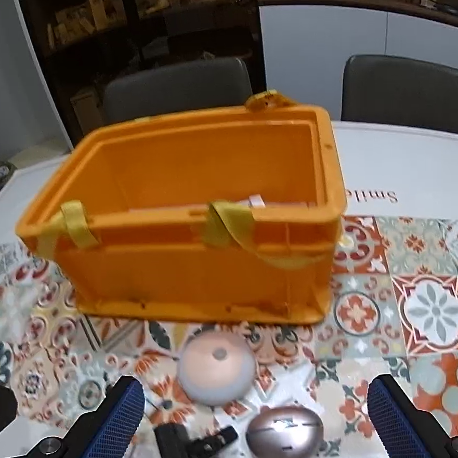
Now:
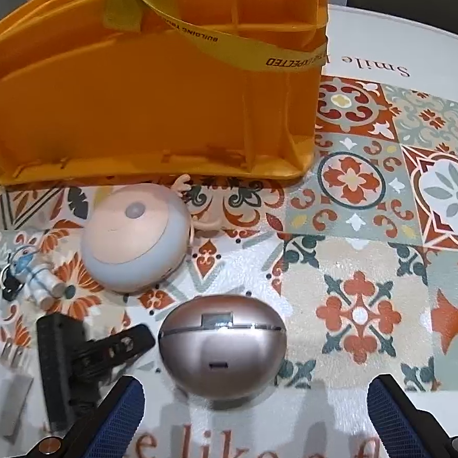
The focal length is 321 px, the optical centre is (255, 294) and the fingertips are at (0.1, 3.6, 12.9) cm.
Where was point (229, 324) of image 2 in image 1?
[291, 424]
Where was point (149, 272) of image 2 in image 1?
[233, 394]
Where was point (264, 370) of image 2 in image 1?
[312, 448]
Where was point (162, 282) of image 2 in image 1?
[239, 397]
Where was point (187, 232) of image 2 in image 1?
[254, 366]
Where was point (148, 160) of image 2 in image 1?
[215, 309]
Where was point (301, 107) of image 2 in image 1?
[323, 272]
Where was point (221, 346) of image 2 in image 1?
[287, 437]
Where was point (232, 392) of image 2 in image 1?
out of view
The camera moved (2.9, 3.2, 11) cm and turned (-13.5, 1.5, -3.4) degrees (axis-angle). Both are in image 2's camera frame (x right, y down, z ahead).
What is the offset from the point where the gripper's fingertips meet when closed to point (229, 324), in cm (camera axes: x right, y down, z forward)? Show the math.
In image 1: (291, 424)
Lens distortion: small
With the camera's turn undone = (291, 424) rotated by (13.5, -1.5, 3.4) degrees = (275, 344)
Shift in x = 275 − 229 = 46 px
Pixels from centre = 275 − 255 = 20 px
Depth = (focal length × move right − pixels from centre × move ahead) ÷ shift = (321 × 2.9 − 20 × 11) ÷ 46 = (930.9 − 220) ÷ 46 = 710.9 ÷ 46 = 15.5 cm
Right of the camera = (x − centre x) × depth ÷ focal length = (229 − 255) × 15.5 ÷ 321 = -1.3 cm
Down from the camera = (y − centre y) × depth ÷ focal length = (324 − 294) × 15.5 ÷ 321 = 1.4 cm
From the fingertips = (right, down, depth) − fingertips = (-1.3, 1.4, 15.5) − (0.1, 3.6, 12.9) = (-1.4, -2.2, 2.6) cm
Between the fingers? no
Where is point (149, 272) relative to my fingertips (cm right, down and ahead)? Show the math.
In image 1: (233, 394)
Lens distortion: small
With the camera's turn undone = (233, 394) rotated by (13.5, -1.5, 3.4) degrees = (222, 314)
Shift in x = 222 − 149 = 73 px
Pixels from centre = 222 − 255 = -33 px
Depth = (focal length × move right − pixels from centre × move ahead) ÷ shift = (321 × 2.9 − (-33) × 11) ÷ 73 = (930.9 − (-363)) ÷ 73 = 1293.9 ÷ 73 = 17.7 cm
Right of the camera ≈ -6.0 cm
Down from the camera ≈ -1.3 cm
From the fingertips = (right, down, depth) − fingertips = (-6.0, -1.3, 17.7) − (0.1, 3.6, 12.9) = (-6.1, -4.9, 4.8) cm
Between the fingers? no
